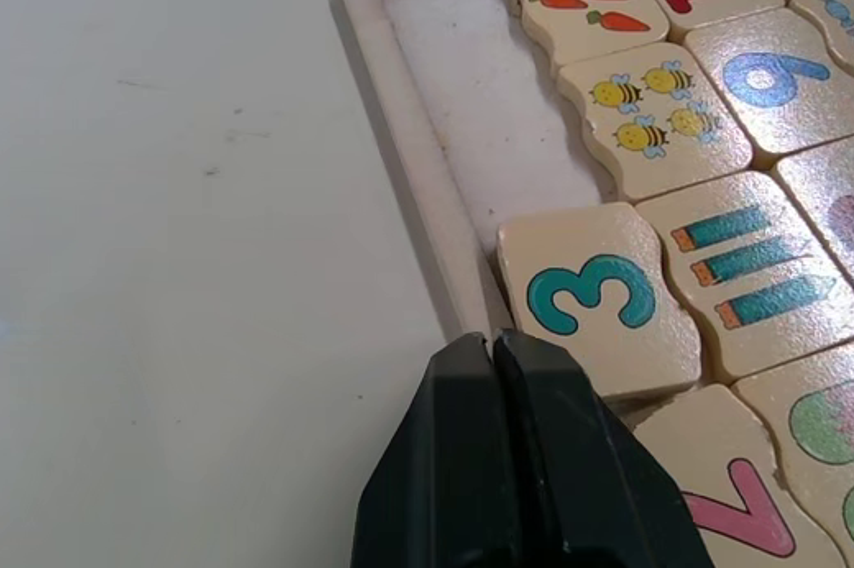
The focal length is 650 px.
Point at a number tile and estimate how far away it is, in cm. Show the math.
Location: (582, 268)
Opposite edges: (515, 324), (665, 287)
Size in pixels = sqrt((665 - 515)^2 + (324 - 287)^2) = 154 px
Real size ≈ 2.7 cm
Depth = focal length * real size / size in pixels = 650 * 2.7 / 154 = 11.4 cm
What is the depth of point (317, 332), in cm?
11.6
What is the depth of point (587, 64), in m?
0.136
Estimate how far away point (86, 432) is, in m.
0.109
